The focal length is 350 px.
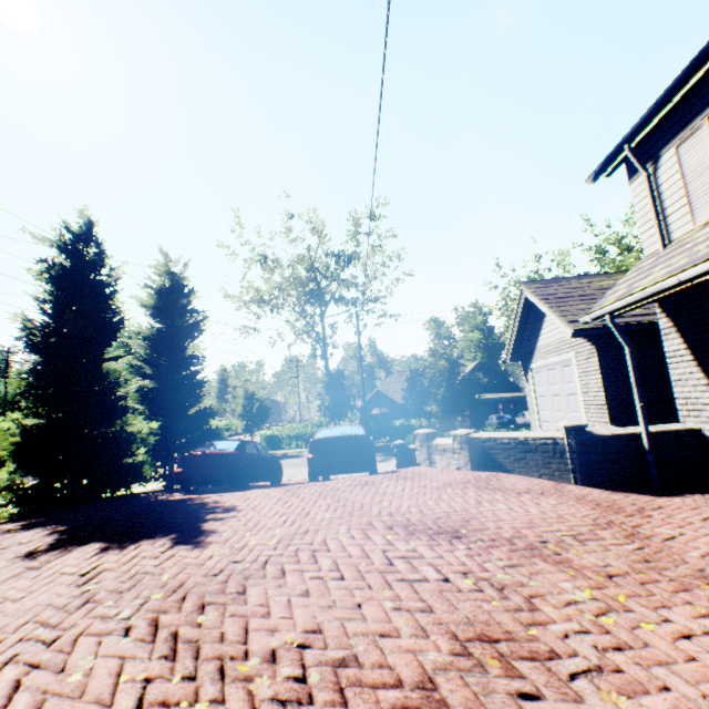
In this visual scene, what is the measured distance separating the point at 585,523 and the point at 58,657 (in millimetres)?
5707

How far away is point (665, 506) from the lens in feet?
17.5

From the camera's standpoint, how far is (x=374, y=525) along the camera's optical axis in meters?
4.95

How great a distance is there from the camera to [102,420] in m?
12.8

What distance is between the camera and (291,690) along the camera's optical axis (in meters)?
2.25

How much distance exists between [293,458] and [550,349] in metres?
20.5

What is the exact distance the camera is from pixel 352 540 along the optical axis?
4504 mm

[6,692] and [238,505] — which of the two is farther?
[238,505]

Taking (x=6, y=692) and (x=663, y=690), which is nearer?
(x=663, y=690)

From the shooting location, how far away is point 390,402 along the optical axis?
4272cm

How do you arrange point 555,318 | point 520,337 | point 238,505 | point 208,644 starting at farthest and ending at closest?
1. point 520,337
2. point 555,318
3. point 238,505
4. point 208,644

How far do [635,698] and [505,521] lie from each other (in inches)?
114

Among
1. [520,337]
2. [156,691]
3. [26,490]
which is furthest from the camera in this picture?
[520,337]

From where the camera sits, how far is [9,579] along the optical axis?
4.20 metres

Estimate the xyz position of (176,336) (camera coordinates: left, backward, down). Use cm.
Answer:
(871, -1738, -90)

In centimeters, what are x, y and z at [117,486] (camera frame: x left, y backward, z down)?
(834, -1250, 467)

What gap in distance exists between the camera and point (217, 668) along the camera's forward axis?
2.46 metres

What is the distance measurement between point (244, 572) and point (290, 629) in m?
1.20

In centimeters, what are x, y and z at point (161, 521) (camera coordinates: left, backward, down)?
(338, -620, 292)

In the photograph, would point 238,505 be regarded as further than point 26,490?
No

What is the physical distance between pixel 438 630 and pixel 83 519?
7.72 metres

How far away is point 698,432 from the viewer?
6.62m

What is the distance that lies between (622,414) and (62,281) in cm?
1803
